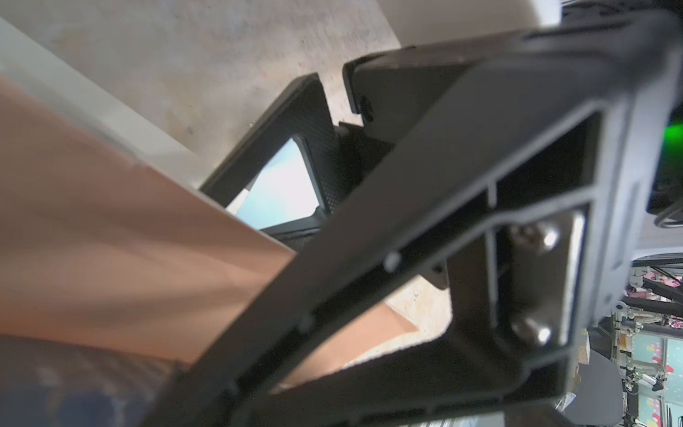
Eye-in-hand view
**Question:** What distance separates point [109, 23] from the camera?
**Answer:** 5.3 inches

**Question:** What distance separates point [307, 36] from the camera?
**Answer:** 8.3 inches

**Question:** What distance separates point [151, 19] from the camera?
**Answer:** 5.7 inches

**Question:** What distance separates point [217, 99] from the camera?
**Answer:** 6.6 inches

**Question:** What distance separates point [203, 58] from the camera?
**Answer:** 6.4 inches

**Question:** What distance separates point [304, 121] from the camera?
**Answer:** 3.9 inches

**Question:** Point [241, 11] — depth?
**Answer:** 7.0 inches

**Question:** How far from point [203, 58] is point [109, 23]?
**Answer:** 1.6 inches

